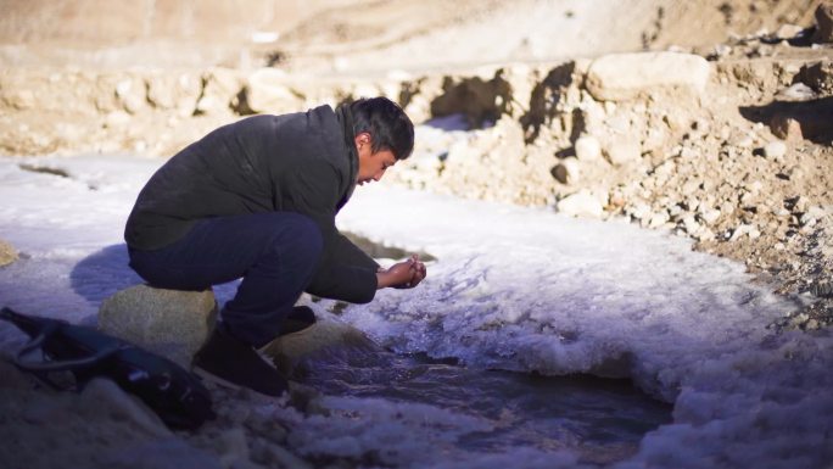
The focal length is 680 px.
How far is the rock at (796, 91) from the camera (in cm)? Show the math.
Opposite edges: (776, 95), (816, 95)
Real size ~ 33.5 cm
Size in pixels = 816 - 776 = 40 px
Depth = focal length * real size / size in pixels = 680 * 33.5 / 40 = 569.5 cm
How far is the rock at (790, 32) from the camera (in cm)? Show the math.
Opposite edges: (775, 31), (802, 31)
Real size ~ 30.9 cm
Size in pixels = 802 - 775 = 27 px
Depth = focal length * real size / size in pixels = 680 * 30.9 / 27 = 778.2 cm
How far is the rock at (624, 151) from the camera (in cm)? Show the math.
Opposite edges: (602, 151), (641, 151)
Real size ~ 33.1 cm
Size in pixels = 641 - 602 = 39 px
Depth = focal length * real size / size in pixels = 680 * 33.1 / 39 = 577.1 cm
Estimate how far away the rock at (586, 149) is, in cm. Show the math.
Opposite edges: (573, 148), (601, 148)
Real size ~ 24.1 cm
Size in pixels = 601 - 573 = 28 px
Depth = focal length * real size / size in pixels = 680 * 24.1 / 28 = 585.3 cm
